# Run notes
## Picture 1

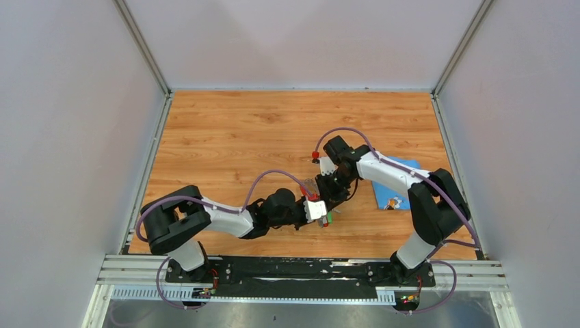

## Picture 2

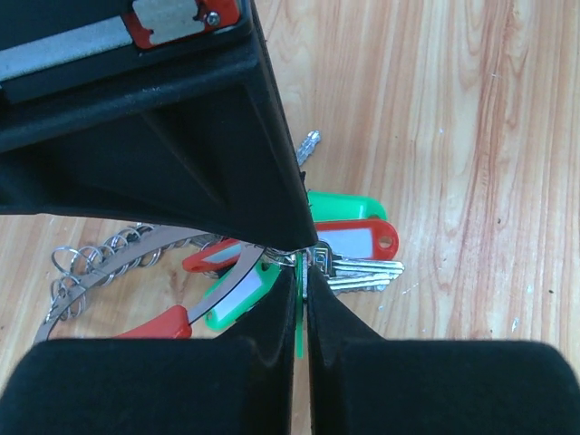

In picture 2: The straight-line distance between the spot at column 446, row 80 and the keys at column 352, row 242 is 9.9 cm.
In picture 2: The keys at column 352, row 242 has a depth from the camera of 17.7 cm.
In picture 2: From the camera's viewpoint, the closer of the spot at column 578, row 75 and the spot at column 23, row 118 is the spot at column 23, row 118.
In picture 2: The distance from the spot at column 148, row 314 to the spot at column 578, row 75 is 24.4 cm.
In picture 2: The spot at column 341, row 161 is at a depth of 20.0 cm.
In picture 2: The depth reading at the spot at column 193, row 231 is 20.8 cm.
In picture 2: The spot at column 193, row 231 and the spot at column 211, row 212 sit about 9.8 cm from each other.
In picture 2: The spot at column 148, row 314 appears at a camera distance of 20.5 cm.
